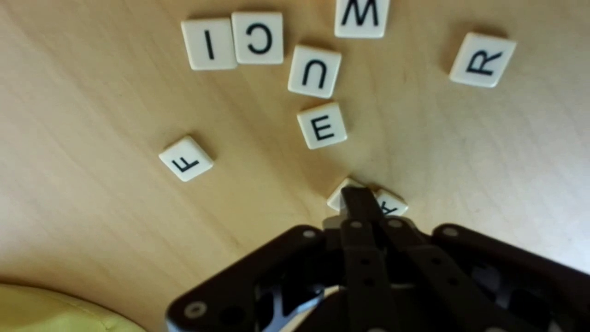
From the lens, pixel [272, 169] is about 16.5 centimetres away.
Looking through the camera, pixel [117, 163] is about 16.4 centimetres away.
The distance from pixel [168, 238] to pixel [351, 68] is 13.6 centimetres.
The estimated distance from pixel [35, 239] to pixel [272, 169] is 14.7 centimetres.
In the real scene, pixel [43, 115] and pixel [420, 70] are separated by 16.5 centimetres, point to point.
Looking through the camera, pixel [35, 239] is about 19.5 centimetres away.
